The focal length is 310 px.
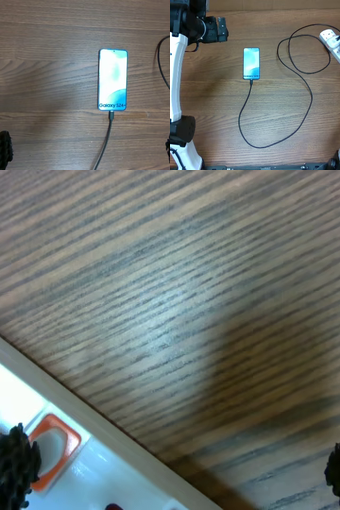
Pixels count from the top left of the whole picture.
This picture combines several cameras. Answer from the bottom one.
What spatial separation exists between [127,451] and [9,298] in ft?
0.265

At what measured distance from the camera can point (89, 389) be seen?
0.129 meters

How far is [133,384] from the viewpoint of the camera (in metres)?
0.126

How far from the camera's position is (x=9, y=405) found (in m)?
0.110

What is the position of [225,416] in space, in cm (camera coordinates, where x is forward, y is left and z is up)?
(12.1, -2.3, -3.1)

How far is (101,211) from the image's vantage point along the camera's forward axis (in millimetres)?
127

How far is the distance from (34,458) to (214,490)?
69 millimetres

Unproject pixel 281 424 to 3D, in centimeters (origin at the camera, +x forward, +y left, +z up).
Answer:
(11.8, -4.4, -3.3)

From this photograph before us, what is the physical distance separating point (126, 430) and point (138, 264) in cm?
6.8

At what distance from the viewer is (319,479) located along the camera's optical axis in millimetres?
116

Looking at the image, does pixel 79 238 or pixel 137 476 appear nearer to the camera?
pixel 137 476

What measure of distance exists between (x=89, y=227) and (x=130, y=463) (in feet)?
0.308

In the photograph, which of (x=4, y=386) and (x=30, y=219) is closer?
(x=4, y=386)

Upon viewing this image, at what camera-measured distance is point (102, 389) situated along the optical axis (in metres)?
0.128

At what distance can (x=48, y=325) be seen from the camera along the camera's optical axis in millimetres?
131

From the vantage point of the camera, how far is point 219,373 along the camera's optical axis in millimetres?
121

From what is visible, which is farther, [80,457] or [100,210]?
[100,210]
